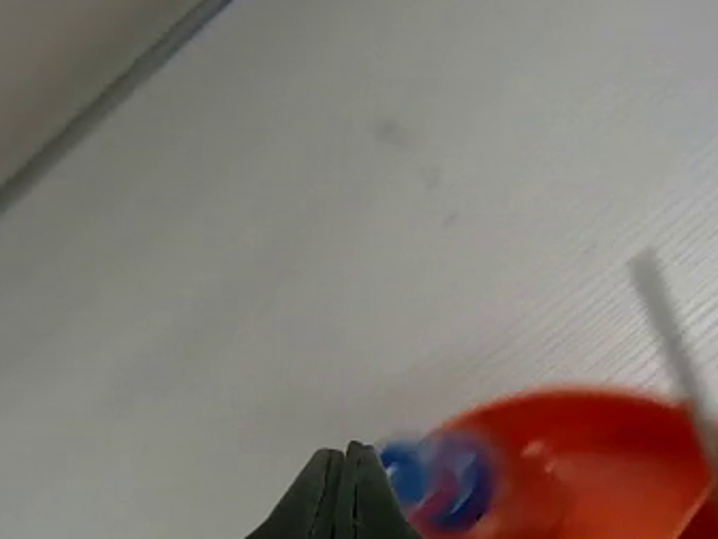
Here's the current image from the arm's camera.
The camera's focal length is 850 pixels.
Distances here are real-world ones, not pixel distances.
The point at (163,512) lies at a distance from the point at (676,227) of about 0.250 m.
The distance from the camera to the point at (263,105) is 0.419 m.
The distance between the lens and the point at (404,3) is 0.404 m.
The range offset of the point at (116,31) beyond the point at (221,347) is 0.062 m.
From the viewpoint of this photo, the point at (163,512) is 0.375 m away.
